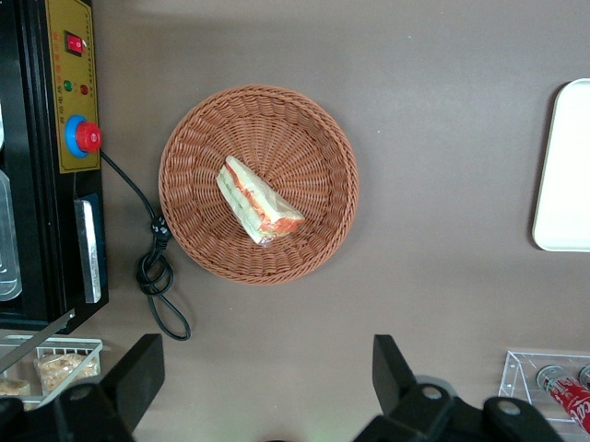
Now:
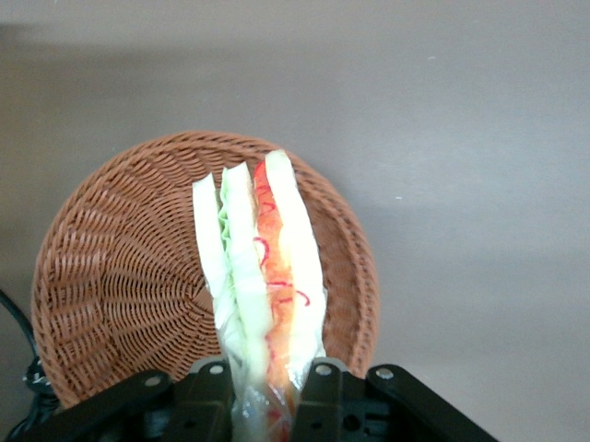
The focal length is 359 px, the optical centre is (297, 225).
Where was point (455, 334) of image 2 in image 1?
[405, 219]
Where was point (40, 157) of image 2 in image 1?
[149, 92]
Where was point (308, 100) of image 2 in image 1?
[325, 63]
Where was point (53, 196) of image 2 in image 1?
[158, 119]
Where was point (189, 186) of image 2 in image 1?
[247, 117]
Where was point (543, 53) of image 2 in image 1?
[484, 38]
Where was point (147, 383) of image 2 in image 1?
on the gripper
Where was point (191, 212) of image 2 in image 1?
[248, 134]
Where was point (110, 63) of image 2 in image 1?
[194, 29]
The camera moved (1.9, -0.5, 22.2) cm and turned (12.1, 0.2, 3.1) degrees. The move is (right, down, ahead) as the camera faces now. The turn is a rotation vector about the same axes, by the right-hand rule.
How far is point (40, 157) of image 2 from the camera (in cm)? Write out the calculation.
In image 1: (149, 92)
Lens distortion: small
Without the rotation = (149, 92) rotated by (-12.1, -0.2, -3.1) degrees = (150, 181)
Shift in x = 150 - 40 = 110 px
Pixels from centre = 150 - 297 = -147 px
Depth = (focal length * move right - pixels from centre * move ahead) / shift = (359 * 1.9 - (-147) * 22.2) / 110 = (682.1 - (-3263.4)) / 110 = 3945.5 / 110 = 35.9 cm
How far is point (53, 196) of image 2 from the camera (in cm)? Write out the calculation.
In image 1: (158, 119)
Lens distortion: small
Without the rotation = (158, 119) rotated by (-12.1, -0.2, -3.1) degrees = (158, 205)
Shift in x = 158 - 53 = 105 px
Pixels from centre = 158 - 297 = -139 px
Depth = (focal length * move right - pixels from centre * move ahead) / shift = (359 * 1.9 - (-139) * 22.2) / 105 = (682.1 - (-3085.8)) / 105 = 3767.9 / 105 = 35.9 cm
